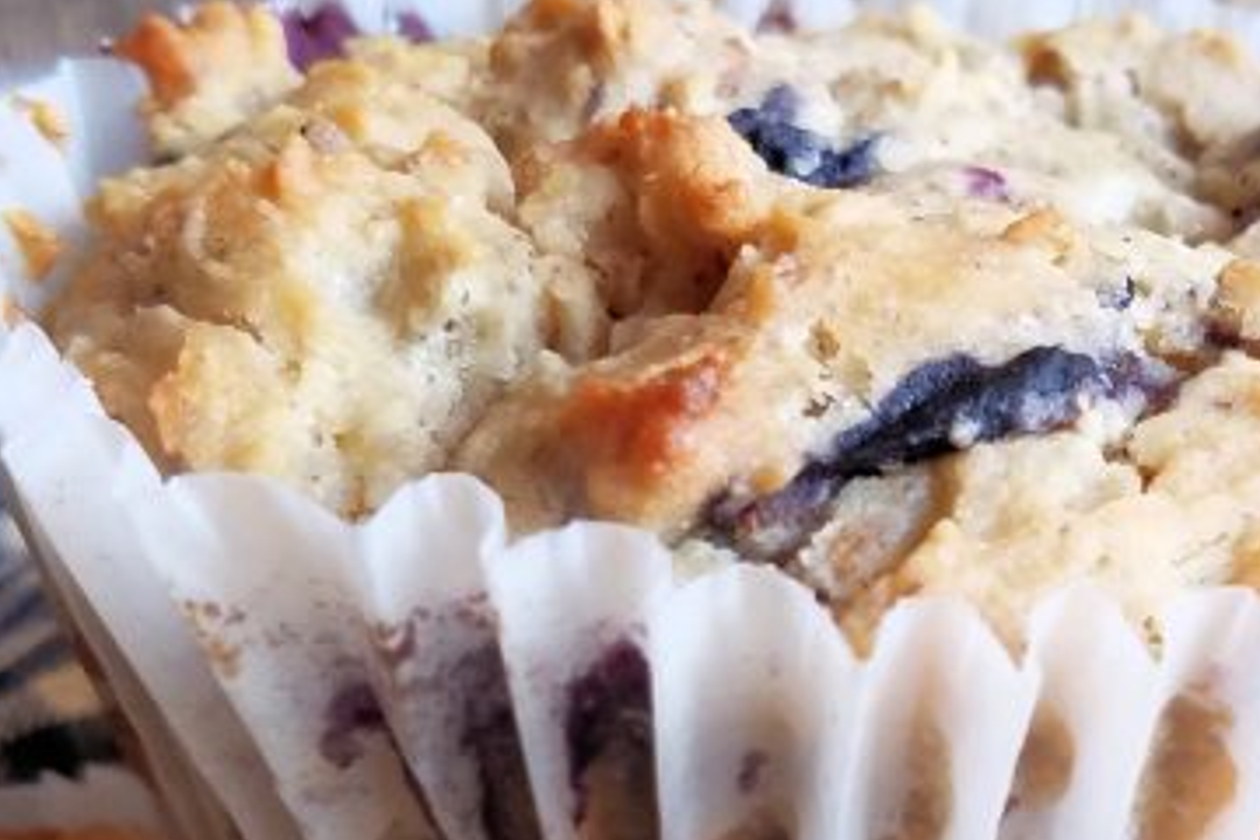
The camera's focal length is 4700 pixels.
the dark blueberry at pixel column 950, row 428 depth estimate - 17.9 cm
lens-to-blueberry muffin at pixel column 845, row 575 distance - 17.7 cm
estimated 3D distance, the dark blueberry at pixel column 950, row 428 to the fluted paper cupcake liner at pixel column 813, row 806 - 1.5 cm
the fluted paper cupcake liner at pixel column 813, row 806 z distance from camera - 18.0 cm
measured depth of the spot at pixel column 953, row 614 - 17.3 cm
